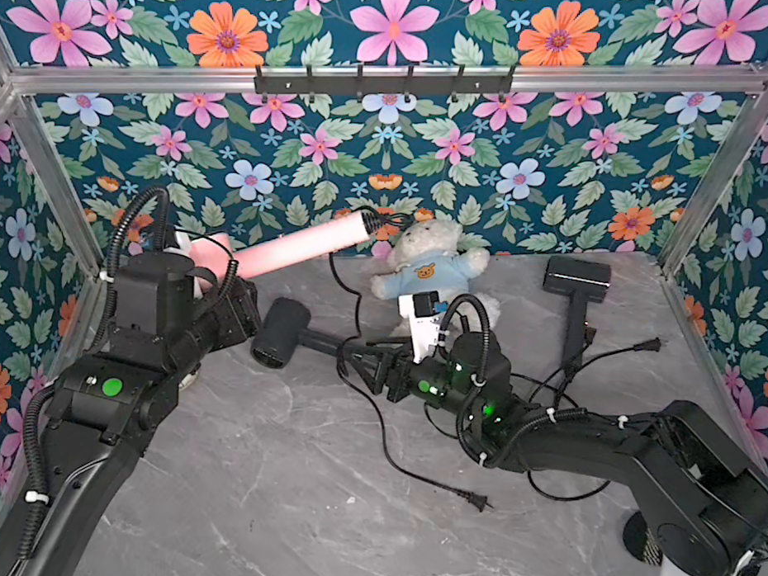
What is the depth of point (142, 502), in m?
0.914
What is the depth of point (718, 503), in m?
0.461
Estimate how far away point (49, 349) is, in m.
1.122
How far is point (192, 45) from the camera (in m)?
0.921
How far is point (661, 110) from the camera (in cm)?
101.3
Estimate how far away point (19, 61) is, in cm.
94.0
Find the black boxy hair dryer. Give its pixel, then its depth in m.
(585, 280), 1.122 m
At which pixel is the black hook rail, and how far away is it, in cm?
(312, 84), 94.1 cm
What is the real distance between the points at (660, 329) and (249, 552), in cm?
82.7
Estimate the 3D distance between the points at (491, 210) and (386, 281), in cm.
25.7
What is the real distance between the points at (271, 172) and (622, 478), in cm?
80.1
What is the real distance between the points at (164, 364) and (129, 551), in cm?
46.6
